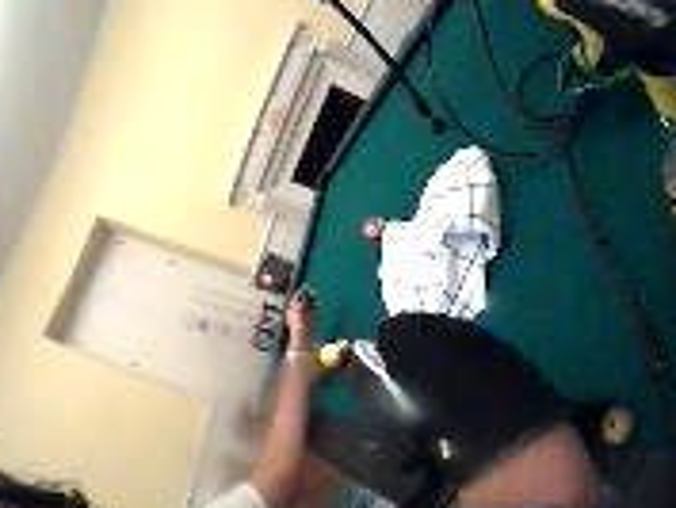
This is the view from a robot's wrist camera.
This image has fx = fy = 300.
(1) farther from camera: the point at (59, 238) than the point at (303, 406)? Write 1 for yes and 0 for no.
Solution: 1
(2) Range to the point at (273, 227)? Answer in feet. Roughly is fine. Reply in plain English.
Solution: The point at (273, 227) sits about 11 ft away.
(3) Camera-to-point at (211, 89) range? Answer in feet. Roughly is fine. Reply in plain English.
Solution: I'd estimate 9 ft.
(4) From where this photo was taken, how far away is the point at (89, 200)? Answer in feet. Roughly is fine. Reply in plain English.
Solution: It's roughly 9 ft from the lens.
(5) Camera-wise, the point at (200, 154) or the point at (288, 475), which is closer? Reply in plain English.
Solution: That would be the point at (288, 475).
